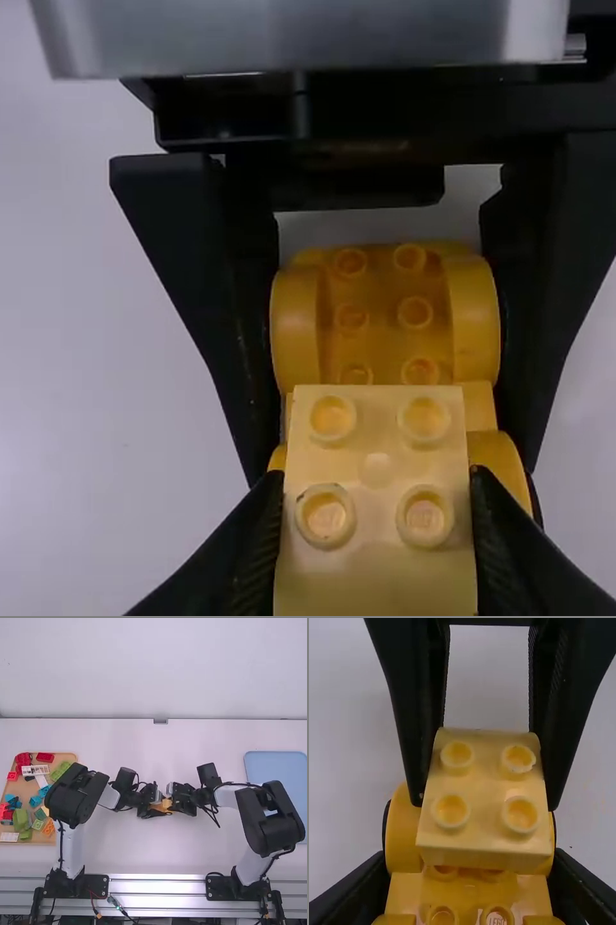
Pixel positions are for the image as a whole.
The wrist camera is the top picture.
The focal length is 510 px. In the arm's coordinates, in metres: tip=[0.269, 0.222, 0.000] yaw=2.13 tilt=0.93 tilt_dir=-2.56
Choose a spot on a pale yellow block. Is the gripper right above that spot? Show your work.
Pale yellow block: pixel (376, 565)
Where the gripper would land: (374, 498)
Gap right in the picture ≈ 0.000 m
Gap up in the picture ≈ -0.011 m
Picture right, in the arm's axes = (cos(yaw), sin(yaw)) = (cos(2.13), sin(2.13)) = (-0.531, 0.848)
Picture up, in the arm's axes = (-sin(yaw), cos(yaw)) = (-0.848, -0.531)
Move = gap right * picture right + gap up * picture up = 0.000 * (-0.531, 0.848) + (-0.011) * (-0.848, -0.531) = (0.009, 0.006) m
Goal = tip + move = (0.269, 0.222) + (0.009, 0.006) = (0.278, 0.228) m
Length of the move = sqrt(0.009^2 + 0.006^2) = 0.011 m
Lined up (within 0.02 m)? 0.011 < 0.02, so yes
